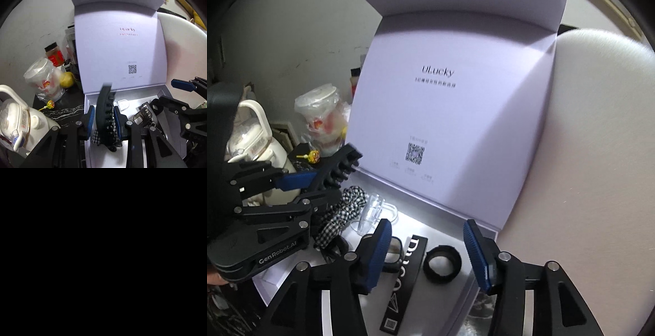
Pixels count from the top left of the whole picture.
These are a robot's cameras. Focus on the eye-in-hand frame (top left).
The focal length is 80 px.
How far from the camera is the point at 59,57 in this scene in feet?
0.932

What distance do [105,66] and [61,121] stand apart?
0.194 m

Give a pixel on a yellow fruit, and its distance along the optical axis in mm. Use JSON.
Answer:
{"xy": [67, 79], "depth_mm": 234}

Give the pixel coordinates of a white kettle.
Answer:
(16, 120)

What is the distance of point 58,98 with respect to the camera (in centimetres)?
24.0

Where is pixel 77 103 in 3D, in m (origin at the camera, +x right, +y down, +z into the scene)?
(-0.076, 0.049, 0.227)

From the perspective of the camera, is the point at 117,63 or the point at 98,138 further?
the point at 117,63

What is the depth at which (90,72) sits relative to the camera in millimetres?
159

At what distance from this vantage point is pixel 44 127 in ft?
0.321

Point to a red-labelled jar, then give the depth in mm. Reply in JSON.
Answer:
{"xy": [55, 54], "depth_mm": 263}

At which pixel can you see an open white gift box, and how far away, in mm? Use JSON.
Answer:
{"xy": [86, 103], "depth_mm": 172}

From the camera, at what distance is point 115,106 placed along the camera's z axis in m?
0.115

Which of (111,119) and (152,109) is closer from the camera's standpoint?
(111,119)

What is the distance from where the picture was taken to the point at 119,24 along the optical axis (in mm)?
124

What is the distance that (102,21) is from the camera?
12.2cm

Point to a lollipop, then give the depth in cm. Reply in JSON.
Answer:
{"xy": [50, 105], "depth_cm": 20.5}

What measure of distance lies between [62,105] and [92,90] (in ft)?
0.426

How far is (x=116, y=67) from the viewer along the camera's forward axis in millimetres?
156

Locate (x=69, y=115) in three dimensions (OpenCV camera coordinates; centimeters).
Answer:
(-9.7, 8.1, 20.4)

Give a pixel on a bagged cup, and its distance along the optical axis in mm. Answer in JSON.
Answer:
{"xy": [42, 79], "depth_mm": 165}

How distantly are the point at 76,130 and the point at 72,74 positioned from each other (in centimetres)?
17.5

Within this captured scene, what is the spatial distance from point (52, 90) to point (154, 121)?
0.295 meters

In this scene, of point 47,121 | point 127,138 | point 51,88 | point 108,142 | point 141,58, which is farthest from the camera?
point 51,88
